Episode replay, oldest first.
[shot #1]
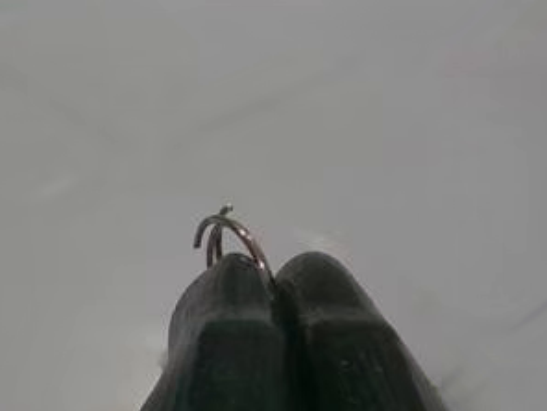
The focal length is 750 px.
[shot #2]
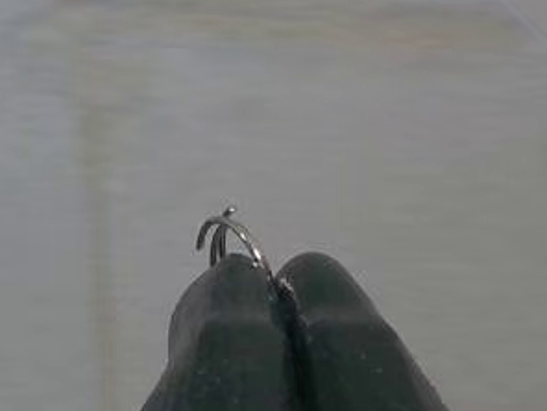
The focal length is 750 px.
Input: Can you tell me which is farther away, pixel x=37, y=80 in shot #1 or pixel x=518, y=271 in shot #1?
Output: Probably pixel x=37, y=80 in shot #1.
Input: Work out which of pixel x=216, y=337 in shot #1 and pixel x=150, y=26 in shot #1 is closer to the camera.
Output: Pixel x=216, y=337 in shot #1 is nearer.
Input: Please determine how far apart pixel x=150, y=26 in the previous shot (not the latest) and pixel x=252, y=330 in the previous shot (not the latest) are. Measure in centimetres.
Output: Somewhere around 23.1 cm.
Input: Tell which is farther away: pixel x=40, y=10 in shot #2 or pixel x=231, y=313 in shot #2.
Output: It would be pixel x=40, y=10 in shot #2.
